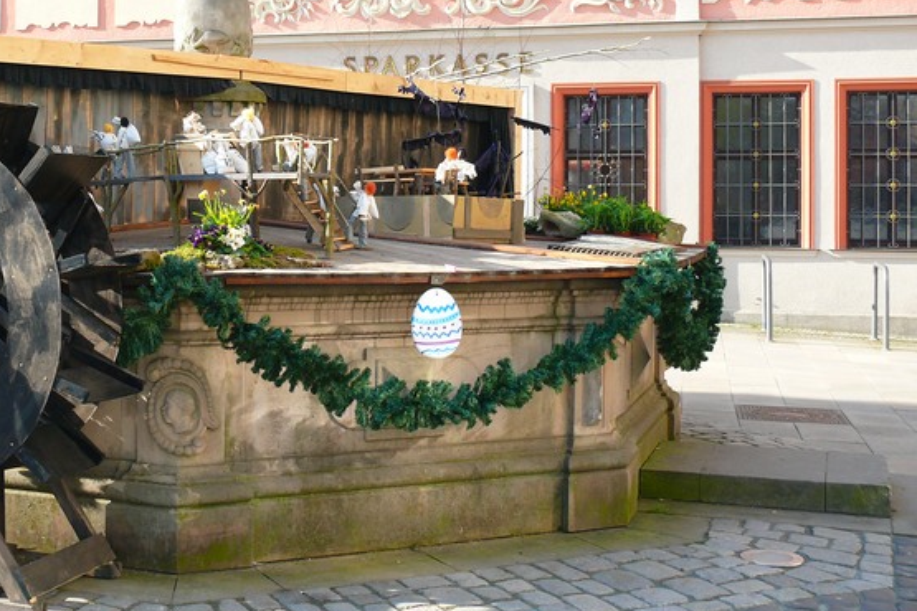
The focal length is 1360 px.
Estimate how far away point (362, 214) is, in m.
7.580
